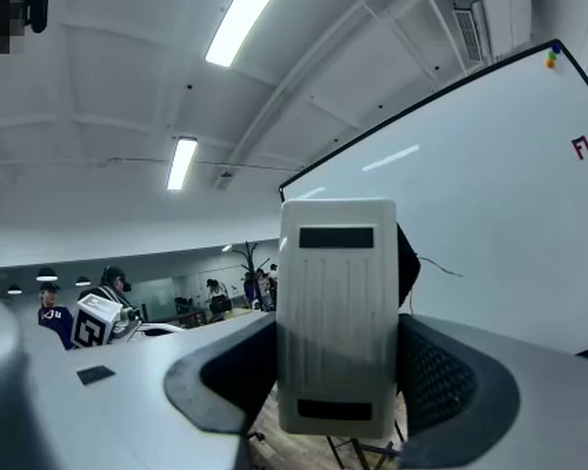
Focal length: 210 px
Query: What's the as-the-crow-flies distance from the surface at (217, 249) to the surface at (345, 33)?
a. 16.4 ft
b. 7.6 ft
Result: a
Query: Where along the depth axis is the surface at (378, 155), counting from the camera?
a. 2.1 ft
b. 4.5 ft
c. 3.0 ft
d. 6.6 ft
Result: a
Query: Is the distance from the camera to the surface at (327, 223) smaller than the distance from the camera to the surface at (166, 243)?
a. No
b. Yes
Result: b
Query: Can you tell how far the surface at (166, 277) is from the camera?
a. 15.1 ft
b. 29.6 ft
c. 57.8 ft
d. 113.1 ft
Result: a
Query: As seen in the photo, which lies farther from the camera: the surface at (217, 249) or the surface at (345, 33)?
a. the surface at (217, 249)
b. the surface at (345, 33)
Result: a
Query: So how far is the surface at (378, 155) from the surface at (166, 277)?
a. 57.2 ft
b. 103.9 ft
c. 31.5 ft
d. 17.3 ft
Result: d
